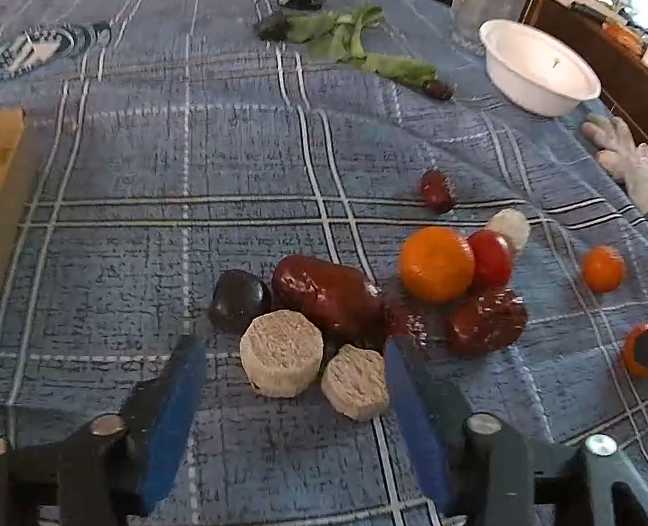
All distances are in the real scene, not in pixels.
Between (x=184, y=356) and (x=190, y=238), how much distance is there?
3.79 inches

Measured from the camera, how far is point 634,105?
60.3 cm

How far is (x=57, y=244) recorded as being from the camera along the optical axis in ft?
0.54

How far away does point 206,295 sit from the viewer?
0.555 feet

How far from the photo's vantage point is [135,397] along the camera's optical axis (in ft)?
0.27

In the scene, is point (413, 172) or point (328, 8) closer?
point (413, 172)

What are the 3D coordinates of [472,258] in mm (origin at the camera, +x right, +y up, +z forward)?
(69, 2, 183)

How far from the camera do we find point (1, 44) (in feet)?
0.87

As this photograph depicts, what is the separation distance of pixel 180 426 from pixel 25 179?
0.16 metres

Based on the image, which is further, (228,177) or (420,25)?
(420,25)

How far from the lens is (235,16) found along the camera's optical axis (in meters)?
0.37

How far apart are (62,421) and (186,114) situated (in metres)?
0.18

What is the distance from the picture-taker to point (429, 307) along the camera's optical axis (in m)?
0.19

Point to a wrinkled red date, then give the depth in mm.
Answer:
(486, 322), 169 mm

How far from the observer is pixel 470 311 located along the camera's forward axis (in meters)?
0.17

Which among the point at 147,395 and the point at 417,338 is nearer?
the point at 147,395

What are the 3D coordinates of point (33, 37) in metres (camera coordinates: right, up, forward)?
(-0.279, 0.216, 0.281)

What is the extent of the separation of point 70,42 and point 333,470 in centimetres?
38.4
